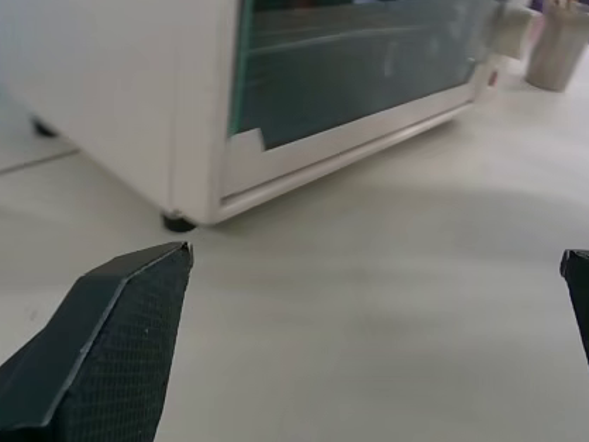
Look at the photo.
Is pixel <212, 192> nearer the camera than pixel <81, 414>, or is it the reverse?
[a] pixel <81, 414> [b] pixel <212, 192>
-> [a]
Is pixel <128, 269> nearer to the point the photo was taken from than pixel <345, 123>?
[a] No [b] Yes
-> [b]
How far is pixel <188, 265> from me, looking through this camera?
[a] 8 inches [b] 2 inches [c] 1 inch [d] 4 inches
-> [d]
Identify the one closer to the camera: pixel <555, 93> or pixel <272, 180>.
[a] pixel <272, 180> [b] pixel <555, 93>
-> [a]
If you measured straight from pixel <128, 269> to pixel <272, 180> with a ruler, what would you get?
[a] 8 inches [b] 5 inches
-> [a]
